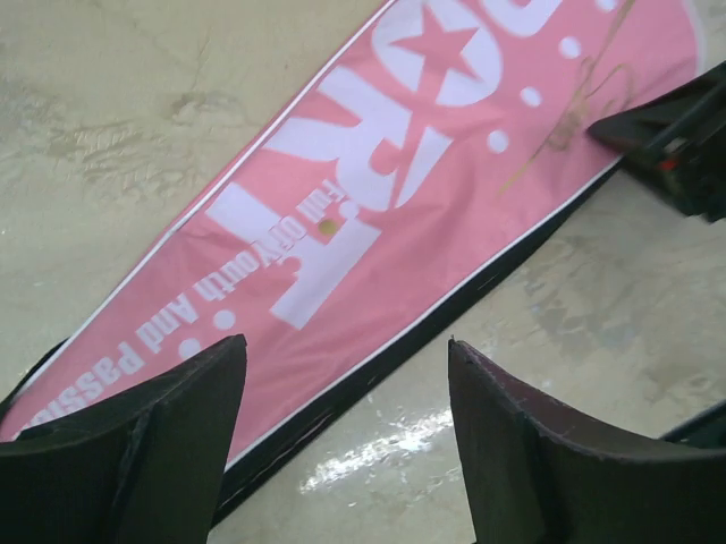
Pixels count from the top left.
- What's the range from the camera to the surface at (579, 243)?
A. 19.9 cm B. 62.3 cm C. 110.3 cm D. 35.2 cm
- D
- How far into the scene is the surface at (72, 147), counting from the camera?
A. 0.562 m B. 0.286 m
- B
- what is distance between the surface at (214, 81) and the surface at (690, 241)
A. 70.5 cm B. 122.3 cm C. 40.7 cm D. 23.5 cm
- C
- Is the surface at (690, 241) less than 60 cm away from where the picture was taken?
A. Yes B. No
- A
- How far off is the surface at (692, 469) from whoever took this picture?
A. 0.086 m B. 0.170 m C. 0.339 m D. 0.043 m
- D
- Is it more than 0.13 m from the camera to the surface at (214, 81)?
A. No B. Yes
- B
